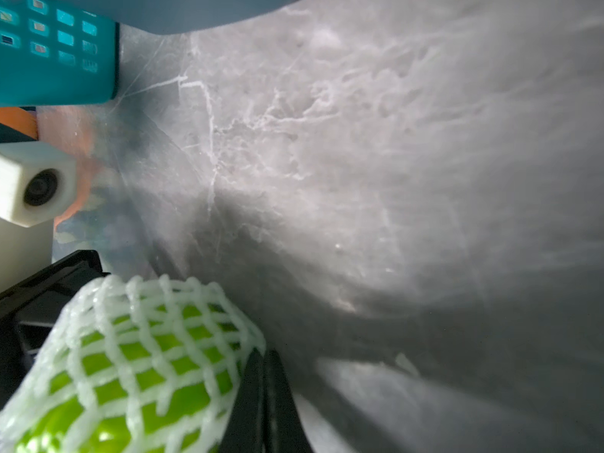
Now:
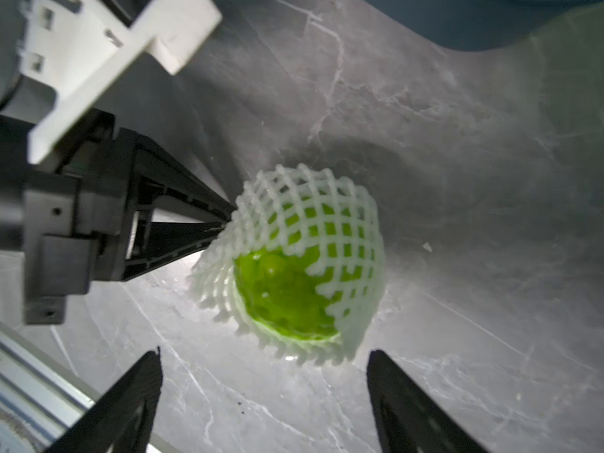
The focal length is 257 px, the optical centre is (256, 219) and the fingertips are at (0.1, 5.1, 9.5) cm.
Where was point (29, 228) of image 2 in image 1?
out of view
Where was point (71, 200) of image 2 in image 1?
out of view
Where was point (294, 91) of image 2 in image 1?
[187, 163]
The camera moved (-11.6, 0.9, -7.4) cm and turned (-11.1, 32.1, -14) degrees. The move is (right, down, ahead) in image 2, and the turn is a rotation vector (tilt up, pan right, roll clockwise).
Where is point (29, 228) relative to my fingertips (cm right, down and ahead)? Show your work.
In image 1: out of view, so can't triangulate
Depth by eye ≈ 8.7 cm
Right of the camera = (x - centre x) × depth / focal length = (29 - 256) × 8.7 / 257 = -7.7 cm
Down from the camera = (y - centre y) × depth / focal length = (228 - 219) × 8.7 / 257 = 0.3 cm
From the fingertips = (right, down, depth) - fingertips = (-7.7, 0.3, 8.7) - (0.1, 5.1, 9.5) = (-7.8, -4.8, -0.8) cm
Between the fingers? no
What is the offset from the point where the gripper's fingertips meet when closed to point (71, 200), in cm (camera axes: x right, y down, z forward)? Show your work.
In image 1: out of view, so can't triangulate
Depth by eye ≈ 9.0 cm
Right of the camera = (x - centre x) × depth / focal length = (71 - 256) × 9.0 / 257 = -6.5 cm
Down from the camera = (y - centre y) × depth / focal length = (200 - 219) × 9.0 / 257 = -0.7 cm
From the fingertips = (right, down, depth) - fingertips = (-6.5, -0.7, 9.0) - (0.1, 5.1, 9.5) = (-6.6, -5.8, -0.5) cm
Between the fingers? no
